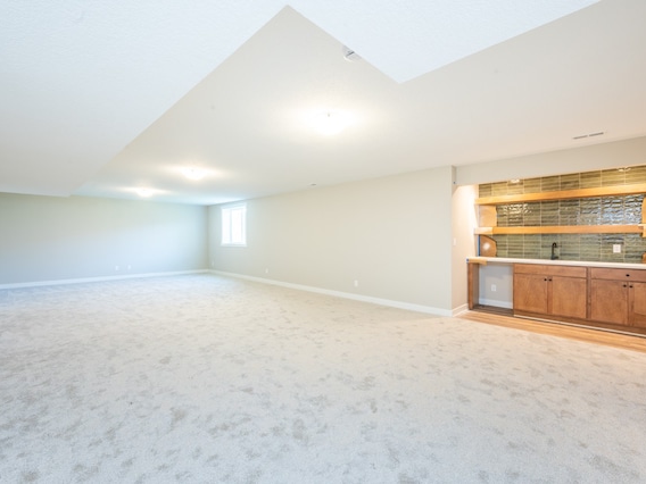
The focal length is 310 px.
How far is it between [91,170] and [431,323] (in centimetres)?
506

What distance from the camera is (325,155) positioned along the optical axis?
13.5ft

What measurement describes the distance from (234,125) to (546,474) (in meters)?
3.44

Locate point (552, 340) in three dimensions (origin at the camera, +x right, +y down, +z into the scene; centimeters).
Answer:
(271, 116, 362)

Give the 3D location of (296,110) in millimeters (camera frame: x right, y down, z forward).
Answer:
(-232, -1151, 2704)

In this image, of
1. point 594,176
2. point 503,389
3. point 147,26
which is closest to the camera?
point 147,26

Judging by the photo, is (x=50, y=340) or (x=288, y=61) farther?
(x=50, y=340)

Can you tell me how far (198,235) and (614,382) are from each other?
10.2 meters

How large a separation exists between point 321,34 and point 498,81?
1352 mm

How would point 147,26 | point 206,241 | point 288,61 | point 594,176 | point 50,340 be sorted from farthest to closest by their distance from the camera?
point 206,241, point 594,176, point 50,340, point 288,61, point 147,26

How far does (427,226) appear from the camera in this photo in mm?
4889

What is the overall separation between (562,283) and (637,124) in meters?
2.19

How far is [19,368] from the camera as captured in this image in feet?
9.48

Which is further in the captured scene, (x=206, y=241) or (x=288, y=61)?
(x=206, y=241)

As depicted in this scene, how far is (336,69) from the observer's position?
2.04m

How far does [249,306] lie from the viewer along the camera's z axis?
544 cm

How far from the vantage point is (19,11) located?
3.80 ft

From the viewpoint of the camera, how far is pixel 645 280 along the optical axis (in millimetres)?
3699

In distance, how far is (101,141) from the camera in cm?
283

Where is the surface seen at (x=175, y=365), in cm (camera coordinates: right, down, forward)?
(-141, 118, 296)

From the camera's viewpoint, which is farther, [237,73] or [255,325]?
[255,325]

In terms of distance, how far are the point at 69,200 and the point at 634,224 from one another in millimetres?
11549

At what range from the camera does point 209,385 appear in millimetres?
2549
